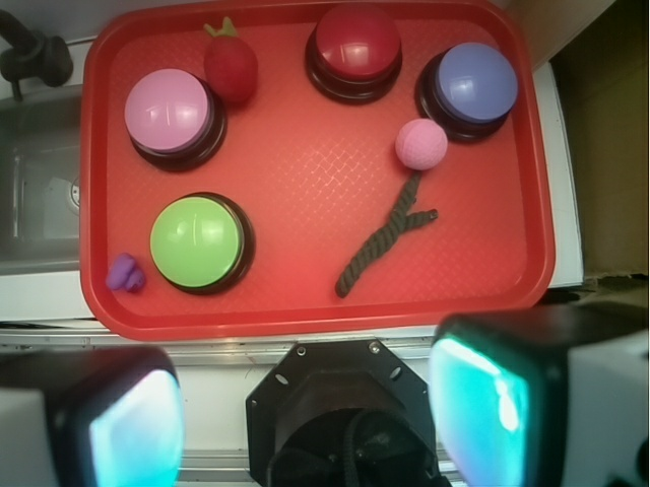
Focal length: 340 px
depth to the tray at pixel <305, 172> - 29.6 cm.
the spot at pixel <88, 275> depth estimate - 27.6 cm.
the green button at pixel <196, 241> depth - 25.8 cm.
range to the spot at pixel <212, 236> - 25.9 cm.
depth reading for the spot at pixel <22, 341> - 28.8 cm.
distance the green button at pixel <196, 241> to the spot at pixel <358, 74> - 19.3 cm.
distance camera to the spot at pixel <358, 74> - 28.0 cm.
